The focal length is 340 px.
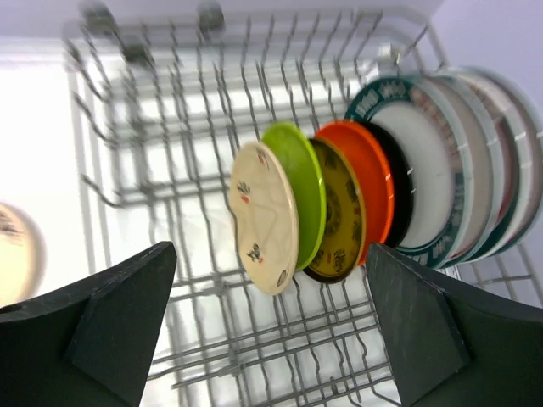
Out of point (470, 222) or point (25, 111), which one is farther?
point (25, 111)

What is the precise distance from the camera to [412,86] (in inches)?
11.35

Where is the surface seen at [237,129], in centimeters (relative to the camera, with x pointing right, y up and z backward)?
(-4.0, 9.5, -43.5)

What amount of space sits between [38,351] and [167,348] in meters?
0.314

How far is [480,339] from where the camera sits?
0.067 meters

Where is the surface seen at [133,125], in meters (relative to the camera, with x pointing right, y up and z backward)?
(-0.166, 0.095, -0.408)

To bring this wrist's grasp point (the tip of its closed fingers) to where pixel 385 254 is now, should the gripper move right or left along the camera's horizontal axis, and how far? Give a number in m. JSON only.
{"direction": "right", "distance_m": 0.043}

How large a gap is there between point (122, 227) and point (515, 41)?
0.486 metres

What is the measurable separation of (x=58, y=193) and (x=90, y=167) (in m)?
0.045

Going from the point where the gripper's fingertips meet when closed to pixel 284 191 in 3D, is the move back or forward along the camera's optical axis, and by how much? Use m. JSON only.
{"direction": "forward", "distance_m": 0.122}

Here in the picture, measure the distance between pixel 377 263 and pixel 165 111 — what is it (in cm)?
36.6

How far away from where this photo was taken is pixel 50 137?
38.6 cm

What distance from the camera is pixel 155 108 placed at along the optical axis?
1.382 feet

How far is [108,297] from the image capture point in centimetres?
9.0

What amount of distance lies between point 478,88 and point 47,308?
332 millimetres

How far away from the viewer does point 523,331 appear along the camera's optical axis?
0.183 ft

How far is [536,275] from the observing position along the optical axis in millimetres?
359

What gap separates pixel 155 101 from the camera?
1.392 ft

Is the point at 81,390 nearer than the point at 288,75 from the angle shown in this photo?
Yes

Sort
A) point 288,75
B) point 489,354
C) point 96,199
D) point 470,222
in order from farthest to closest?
1. point 288,75
2. point 96,199
3. point 470,222
4. point 489,354

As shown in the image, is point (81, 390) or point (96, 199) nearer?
point (81, 390)

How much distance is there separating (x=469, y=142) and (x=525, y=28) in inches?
8.19

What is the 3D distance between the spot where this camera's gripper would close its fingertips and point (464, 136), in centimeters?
20.5

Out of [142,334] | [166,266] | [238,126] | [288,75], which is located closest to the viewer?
[142,334]

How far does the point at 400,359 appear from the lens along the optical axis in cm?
11.1

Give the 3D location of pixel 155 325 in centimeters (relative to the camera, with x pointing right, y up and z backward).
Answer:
(-4.3, -4.7, -12.6)

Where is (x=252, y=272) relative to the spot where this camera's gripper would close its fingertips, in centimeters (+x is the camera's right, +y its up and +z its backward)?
(-1.8, -5.6, -21.5)
